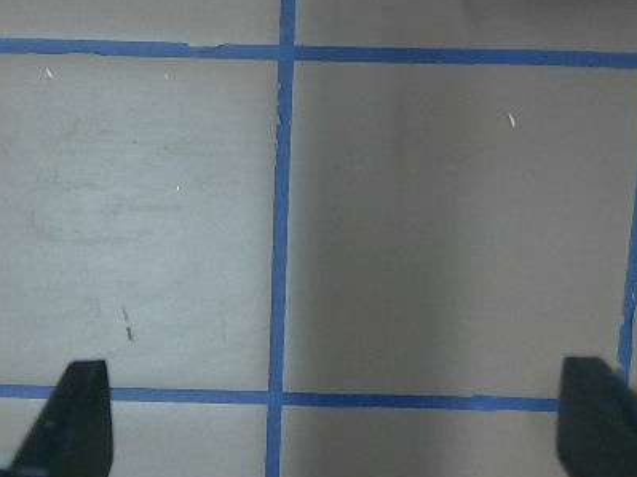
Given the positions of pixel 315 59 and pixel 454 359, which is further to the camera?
pixel 454 359

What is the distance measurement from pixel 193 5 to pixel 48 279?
0.209 metres

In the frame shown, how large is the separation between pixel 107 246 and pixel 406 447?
252 millimetres

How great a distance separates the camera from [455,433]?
1.771 feet

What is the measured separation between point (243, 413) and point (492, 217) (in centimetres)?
21.9

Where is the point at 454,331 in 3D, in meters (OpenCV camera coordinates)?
(0.093, 0.063, 0.523)

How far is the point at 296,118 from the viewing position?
1.596 ft

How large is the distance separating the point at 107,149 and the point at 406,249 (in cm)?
21.1

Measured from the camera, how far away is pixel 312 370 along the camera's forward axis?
20.69 inches

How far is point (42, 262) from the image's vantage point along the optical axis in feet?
1.643

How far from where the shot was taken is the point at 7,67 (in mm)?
471

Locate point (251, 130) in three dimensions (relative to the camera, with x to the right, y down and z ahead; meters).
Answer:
(-0.044, -0.072, 0.487)

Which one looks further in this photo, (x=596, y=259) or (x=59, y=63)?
(x=596, y=259)

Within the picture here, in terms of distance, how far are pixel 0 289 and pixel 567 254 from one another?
1.267ft

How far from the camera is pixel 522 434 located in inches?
21.33

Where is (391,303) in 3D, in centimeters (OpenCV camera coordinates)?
(5.0, 4.4, 51.7)

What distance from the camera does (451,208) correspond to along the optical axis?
50.4 centimetres

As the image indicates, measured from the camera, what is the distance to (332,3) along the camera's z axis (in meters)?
0.472

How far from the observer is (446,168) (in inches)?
19.60

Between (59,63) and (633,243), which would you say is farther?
(633,243)
